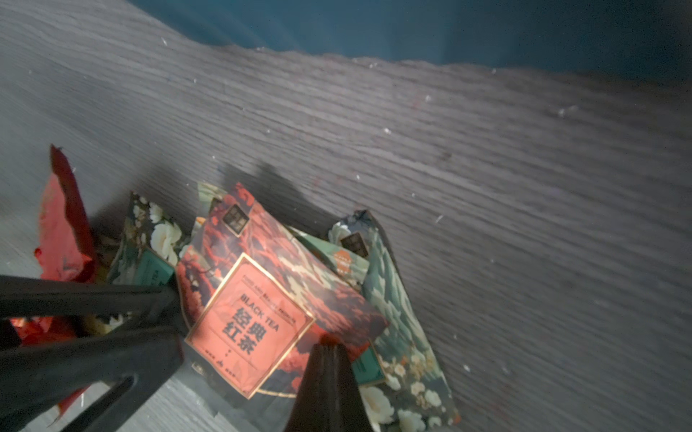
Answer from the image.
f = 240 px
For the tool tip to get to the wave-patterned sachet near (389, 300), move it 19mm to the right, 23mm up and 4mm forward.
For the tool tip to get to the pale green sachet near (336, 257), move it 0mm to the left, 34mm up and 13mm forward.
